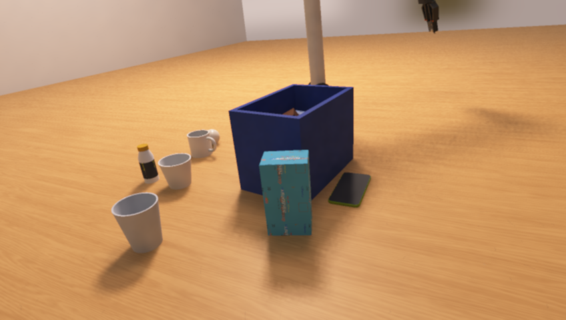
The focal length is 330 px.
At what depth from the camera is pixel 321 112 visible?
769mm

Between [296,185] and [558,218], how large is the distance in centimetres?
54.0

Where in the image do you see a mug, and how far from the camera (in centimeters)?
(201, 143), 108.9 centimeters

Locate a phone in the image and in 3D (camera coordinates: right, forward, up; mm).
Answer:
(350,190), at (167, 817, -76)

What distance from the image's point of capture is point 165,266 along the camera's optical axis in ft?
2.07

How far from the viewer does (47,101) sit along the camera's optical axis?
7.410ft

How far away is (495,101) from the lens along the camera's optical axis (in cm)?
140.7

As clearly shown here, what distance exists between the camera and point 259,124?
755 millimetres

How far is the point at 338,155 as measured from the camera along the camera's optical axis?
89.6cm

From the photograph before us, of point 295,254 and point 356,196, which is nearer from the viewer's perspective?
point 295,254

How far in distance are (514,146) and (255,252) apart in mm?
854

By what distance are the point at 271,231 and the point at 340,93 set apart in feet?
1.33

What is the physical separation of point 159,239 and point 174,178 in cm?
24.0

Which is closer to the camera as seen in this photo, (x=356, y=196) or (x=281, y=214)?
(x=281, y=214)

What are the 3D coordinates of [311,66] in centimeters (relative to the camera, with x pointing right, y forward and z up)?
(10.9, 125.8, 36.1)

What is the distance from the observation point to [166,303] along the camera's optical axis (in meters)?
0.55

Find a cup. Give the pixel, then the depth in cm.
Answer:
(178, 172), 88.7 cm

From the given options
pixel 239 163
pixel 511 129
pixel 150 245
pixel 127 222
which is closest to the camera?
pixel 127 222

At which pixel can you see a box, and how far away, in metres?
[286, 192], 0.642 metres

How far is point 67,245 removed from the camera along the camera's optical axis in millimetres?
722

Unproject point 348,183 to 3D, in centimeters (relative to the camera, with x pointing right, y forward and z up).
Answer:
(17.0, 84.8, -6.1)
